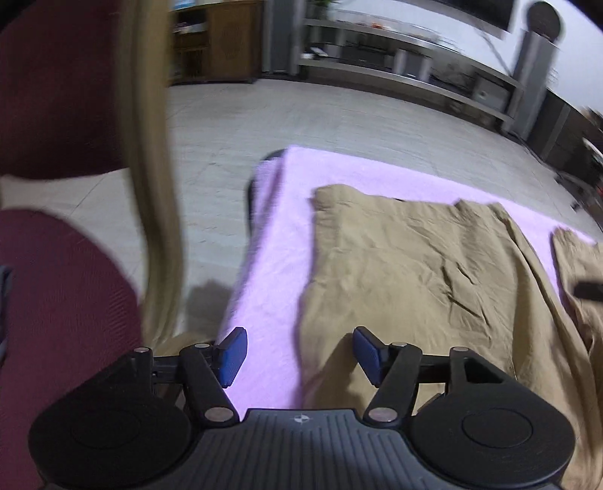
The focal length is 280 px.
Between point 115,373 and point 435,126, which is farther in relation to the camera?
point 435,126

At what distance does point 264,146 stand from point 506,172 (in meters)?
1.32

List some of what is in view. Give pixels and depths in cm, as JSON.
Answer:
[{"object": "pink cover", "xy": [271, 264], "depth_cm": 21.5}]

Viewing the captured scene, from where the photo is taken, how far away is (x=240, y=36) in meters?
1.32

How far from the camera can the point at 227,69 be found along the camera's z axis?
4.965 ft

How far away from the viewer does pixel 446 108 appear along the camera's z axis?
1.70 metres

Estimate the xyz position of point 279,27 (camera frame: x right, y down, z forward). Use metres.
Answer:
(-0.161, -1.595, 1.367)

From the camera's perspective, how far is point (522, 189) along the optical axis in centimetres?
114.1

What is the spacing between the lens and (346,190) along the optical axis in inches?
10.52

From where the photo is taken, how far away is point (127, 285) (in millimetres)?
156

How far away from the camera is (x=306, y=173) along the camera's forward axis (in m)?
0.29

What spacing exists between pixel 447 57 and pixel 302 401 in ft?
7.54

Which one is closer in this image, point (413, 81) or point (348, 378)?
point (348, 378)

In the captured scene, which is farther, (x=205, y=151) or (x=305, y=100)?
(x=305, y=100)

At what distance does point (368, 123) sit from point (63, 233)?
1440mm

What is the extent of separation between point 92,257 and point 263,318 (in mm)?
130

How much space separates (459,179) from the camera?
1.07 m

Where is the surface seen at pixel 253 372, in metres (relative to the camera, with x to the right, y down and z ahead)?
(-0.031, 0.066, 0.164)
